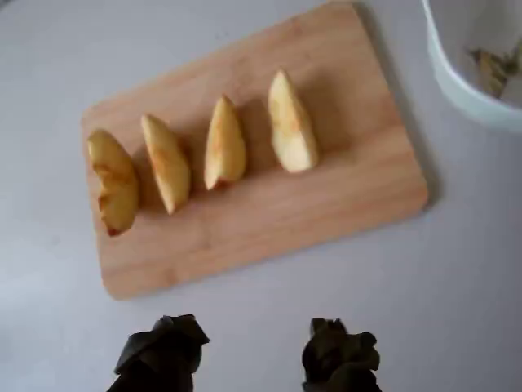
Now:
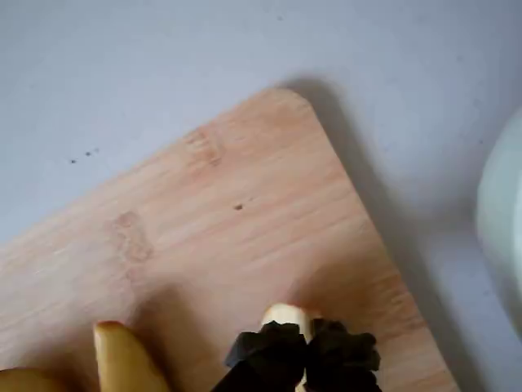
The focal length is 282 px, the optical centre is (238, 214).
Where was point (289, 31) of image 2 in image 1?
out of view
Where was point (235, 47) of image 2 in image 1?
out of view
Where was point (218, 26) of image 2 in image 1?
out of view
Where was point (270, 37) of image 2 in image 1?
out of view
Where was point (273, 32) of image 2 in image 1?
out of view
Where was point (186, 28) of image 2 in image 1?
out of view
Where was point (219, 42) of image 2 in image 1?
out of view
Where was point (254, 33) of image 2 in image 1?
out of view
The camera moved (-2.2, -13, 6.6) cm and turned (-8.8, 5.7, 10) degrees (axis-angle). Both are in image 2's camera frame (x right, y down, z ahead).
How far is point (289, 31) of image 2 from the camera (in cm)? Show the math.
In image 1: out of view, so can't triangulate
Depth ≈ 12.9 cm
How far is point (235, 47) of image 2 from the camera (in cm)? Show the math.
In image 1: out of view, so can't triangulate
Depth ≈ 13.4 cm
